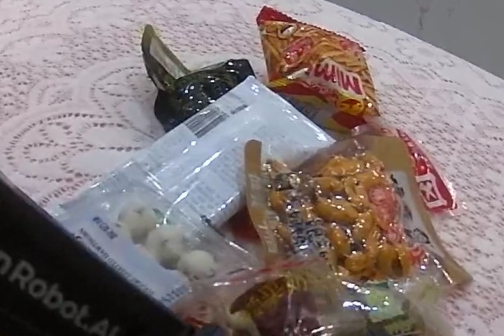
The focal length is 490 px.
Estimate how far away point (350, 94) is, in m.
0.285
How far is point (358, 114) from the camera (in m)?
0.290
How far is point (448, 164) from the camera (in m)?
0.310
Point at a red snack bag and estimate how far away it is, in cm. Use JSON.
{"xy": [315, 69], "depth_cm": 27.2}
